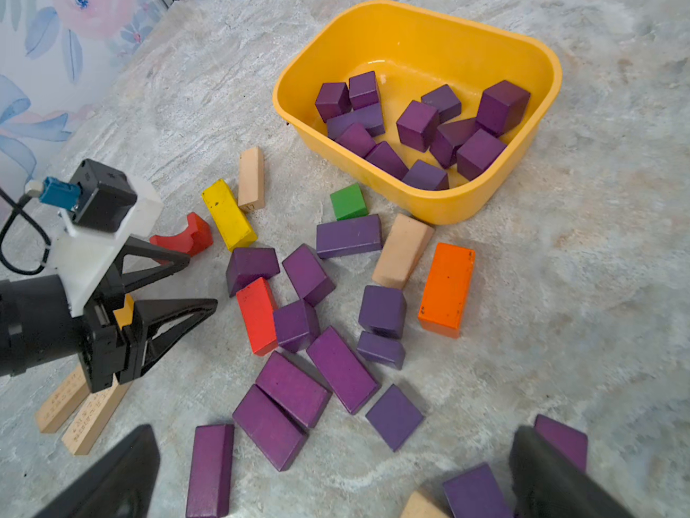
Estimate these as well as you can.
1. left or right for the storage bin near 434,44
Right
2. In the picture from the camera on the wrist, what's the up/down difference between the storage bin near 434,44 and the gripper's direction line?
0.092 meters up
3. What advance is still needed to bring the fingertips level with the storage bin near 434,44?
Around 0.365 meters
